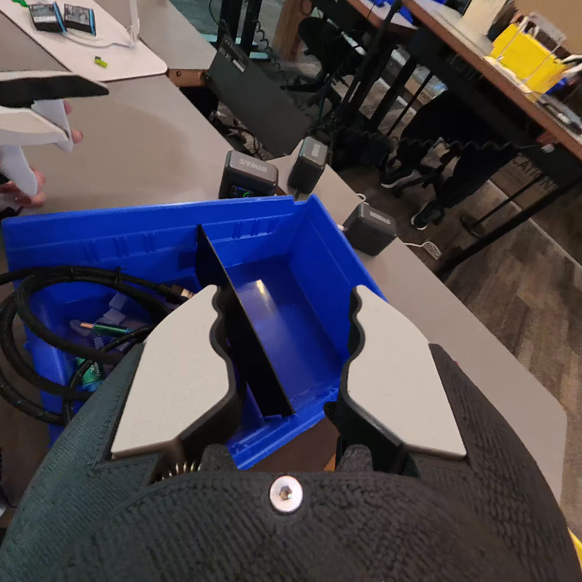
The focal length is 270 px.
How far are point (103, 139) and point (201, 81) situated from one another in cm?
31.1

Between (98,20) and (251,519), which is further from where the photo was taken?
(98,20)

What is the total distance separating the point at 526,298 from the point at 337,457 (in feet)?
8.49

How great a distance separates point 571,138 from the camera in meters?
1.06

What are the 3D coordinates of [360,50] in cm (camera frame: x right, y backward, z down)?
(50.0, -207.0, -171.4)

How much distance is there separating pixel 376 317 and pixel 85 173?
406 mm

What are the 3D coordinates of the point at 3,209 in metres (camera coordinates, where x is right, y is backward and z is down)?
(-0.266, -0.255, -0.074)

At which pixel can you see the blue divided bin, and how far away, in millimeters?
[319,260], 347 millimeters

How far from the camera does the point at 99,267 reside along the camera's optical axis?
0.25m

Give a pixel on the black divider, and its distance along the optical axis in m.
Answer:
(245,331), 0.251 m

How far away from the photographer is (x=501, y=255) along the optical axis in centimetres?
236.0

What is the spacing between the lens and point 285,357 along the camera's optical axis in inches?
12.61

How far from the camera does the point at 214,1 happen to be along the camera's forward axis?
252.9 cm

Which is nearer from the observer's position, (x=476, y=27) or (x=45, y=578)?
(x=45, y=578)

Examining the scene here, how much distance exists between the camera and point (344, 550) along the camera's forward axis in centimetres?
4.1

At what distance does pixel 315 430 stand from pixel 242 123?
58.2cm

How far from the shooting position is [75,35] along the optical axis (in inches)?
18.02

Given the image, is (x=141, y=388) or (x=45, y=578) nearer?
(x=45, y=578)

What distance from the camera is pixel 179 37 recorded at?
601 millimetres
